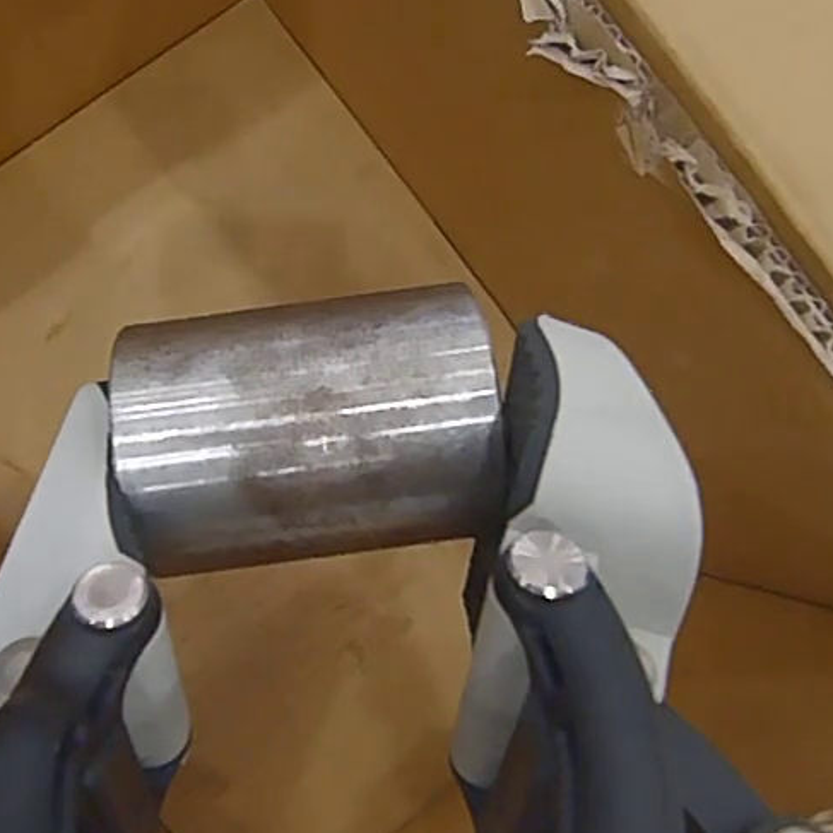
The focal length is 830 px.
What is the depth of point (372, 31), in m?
0.263
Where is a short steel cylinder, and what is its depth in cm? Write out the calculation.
Location: (265, 435)
Edges: (111, 455), (498, 405)
Apparent size = sqrt((498 - 111)**2 + (455 - 405)**2) = 390 px
Actual size ~ 4.9 cm
Distance = focal length * actual size / apparent size = 830 * 4.9 / 390 = 10.4 cm
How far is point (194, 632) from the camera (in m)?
0.300
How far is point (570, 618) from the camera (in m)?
0.077
